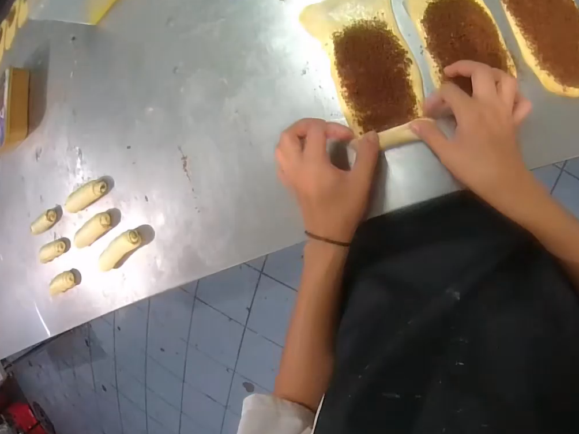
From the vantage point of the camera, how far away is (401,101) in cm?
34.5

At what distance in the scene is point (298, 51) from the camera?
38.9 cm

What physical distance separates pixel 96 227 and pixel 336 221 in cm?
43.3

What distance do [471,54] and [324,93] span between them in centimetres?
16.5

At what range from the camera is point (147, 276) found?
0.534 m

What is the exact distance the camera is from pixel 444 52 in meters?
0.318

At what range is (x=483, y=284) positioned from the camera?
0.861ft

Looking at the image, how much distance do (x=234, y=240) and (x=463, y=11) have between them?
0.384 meters

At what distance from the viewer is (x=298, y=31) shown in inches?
15.22

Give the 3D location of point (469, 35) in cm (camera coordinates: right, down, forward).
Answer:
(17.3, -19.8, 30.4)

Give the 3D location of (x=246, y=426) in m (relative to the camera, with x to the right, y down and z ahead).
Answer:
(-0.053, 0.193, 0.296)

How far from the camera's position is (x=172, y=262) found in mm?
505

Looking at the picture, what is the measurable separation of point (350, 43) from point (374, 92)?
0.066 m

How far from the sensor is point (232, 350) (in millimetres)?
1658

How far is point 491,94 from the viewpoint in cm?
26.6

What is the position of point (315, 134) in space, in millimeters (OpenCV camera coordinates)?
(23, -80, 343)
